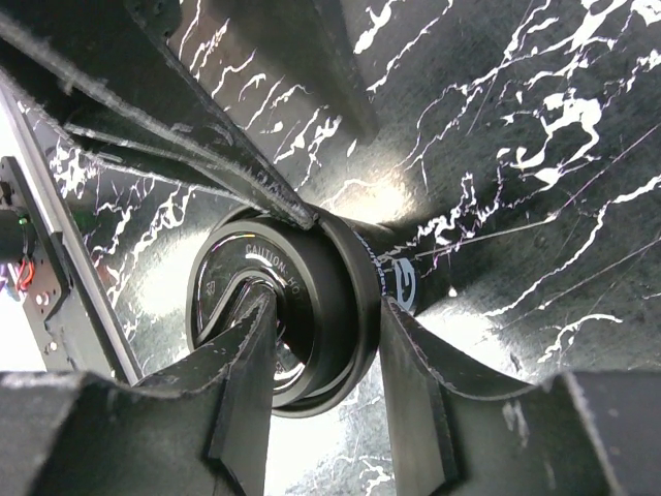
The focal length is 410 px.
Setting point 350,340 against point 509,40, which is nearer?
point 350,340

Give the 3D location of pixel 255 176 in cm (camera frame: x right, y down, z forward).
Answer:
(-2.3, -2.2, 11.7)

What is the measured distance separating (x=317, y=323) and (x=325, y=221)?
35 millimetres

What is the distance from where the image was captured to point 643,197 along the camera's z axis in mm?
171

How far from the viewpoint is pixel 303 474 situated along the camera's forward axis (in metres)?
0.281

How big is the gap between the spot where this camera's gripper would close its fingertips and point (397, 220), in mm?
98

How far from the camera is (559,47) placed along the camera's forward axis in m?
0.183

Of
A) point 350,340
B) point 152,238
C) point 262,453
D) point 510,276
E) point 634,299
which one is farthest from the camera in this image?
point 152,238

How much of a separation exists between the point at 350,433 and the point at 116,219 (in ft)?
0.947

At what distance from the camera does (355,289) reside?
13.4cm

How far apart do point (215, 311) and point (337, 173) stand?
0.122m

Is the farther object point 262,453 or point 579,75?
point 579,75

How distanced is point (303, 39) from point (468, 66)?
0.110m

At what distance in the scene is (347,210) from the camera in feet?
0.812

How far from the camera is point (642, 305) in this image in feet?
0.569

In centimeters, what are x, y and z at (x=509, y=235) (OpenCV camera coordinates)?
(8.7, -0.9, 20.0)

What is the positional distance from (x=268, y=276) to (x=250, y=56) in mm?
201

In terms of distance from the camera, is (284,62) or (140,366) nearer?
(284,62)

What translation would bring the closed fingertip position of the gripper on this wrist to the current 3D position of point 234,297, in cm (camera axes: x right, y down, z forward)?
(-3.7, -0.2, 0.9)

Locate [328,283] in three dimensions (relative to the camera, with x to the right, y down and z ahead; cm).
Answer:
(-0.2, 1.0, 13.5)

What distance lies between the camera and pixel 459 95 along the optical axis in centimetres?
20.8

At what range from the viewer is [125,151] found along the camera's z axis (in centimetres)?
13.5

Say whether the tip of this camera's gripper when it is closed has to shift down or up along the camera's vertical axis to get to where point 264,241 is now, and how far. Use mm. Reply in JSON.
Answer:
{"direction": "up", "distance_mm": 23}

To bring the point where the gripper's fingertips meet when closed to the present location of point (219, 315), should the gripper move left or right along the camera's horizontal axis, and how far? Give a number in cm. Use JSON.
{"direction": "left", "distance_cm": 4.5}

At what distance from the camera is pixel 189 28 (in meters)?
0.310

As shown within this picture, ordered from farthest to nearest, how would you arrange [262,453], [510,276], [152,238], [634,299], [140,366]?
[140,366], [152,238], [510,276], [634,299], [262,453]
